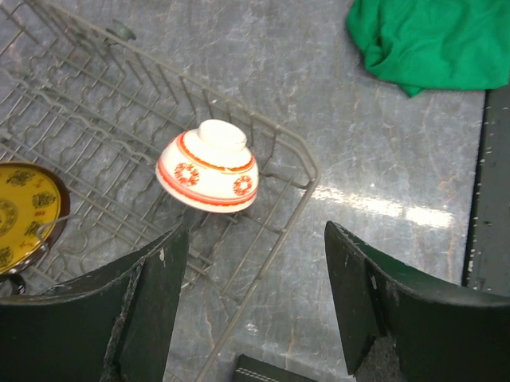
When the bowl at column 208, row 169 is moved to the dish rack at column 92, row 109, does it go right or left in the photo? left
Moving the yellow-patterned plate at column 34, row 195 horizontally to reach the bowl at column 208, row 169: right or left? right
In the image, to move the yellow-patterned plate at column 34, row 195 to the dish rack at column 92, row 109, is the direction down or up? up
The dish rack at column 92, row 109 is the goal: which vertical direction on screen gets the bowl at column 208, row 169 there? up
